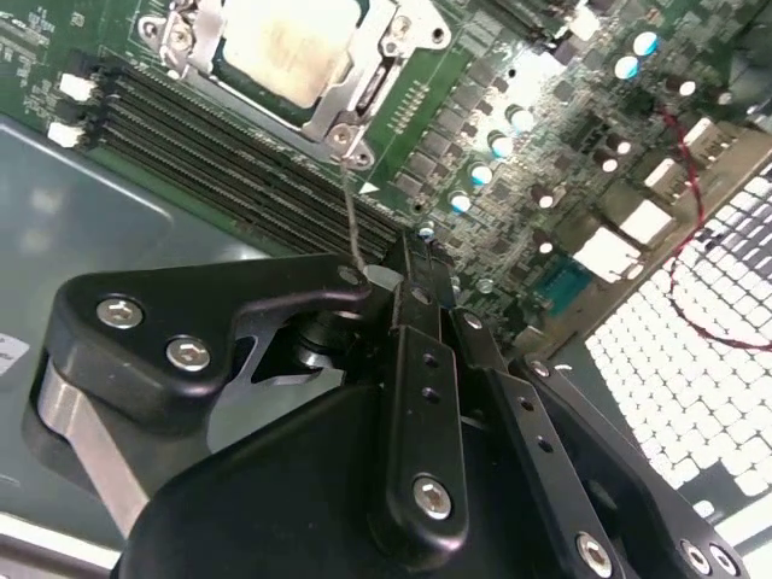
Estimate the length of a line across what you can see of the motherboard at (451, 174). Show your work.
Real span ~ 24.9 cm
Endpoints: (120, 174), (752, 174)
Apparent span = 752 - 120 = 632 px
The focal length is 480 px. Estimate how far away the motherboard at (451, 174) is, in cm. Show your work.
Distance = focal length * real span / apparent span = 480 * 24.9 / 632 = 18.9 cm
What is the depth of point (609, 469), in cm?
9.4
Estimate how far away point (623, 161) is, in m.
0.20
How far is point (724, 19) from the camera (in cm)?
17.4
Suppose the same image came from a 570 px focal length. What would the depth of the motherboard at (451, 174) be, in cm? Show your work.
Distance = focal length * real span / apparent span = 570 * 24.9 / 632 = 22.5 cm
